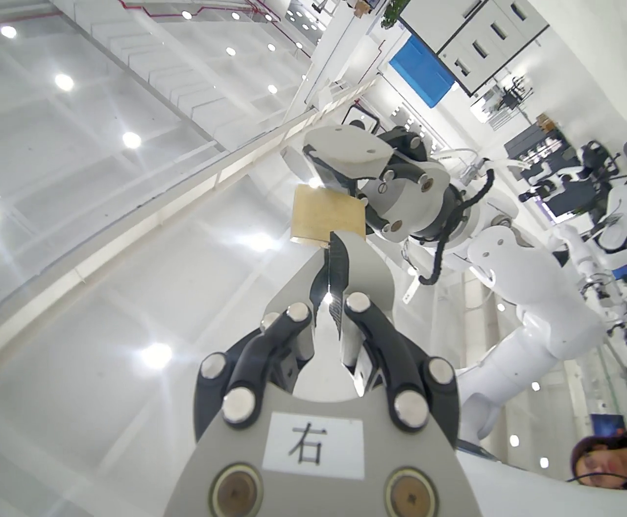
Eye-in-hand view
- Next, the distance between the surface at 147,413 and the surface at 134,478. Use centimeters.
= 62
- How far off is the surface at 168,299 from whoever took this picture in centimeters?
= 354
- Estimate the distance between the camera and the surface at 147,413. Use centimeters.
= 247
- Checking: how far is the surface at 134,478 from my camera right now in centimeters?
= 209
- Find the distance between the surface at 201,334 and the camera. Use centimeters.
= 350
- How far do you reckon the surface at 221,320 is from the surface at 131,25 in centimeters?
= 691
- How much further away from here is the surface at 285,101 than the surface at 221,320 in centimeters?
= 287
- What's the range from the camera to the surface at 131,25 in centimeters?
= 476
